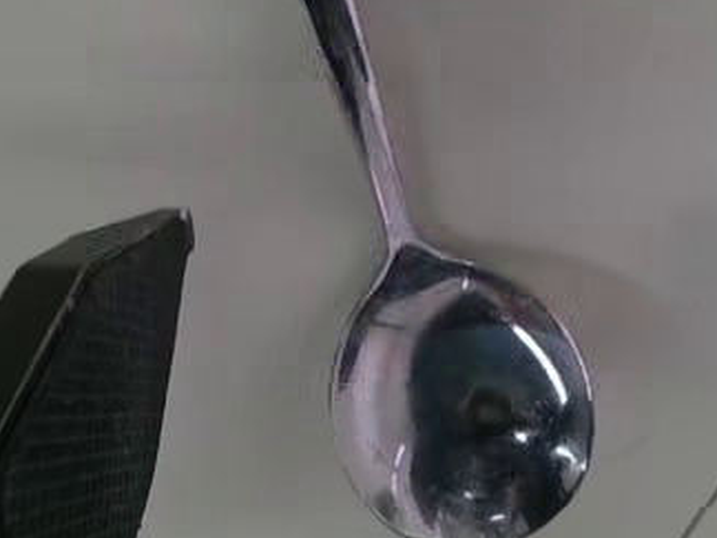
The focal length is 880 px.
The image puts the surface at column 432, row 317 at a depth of 14.0cm.
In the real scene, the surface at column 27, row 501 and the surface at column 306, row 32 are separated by 7.4cm, point to point.
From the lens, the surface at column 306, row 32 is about 11.7cm away.
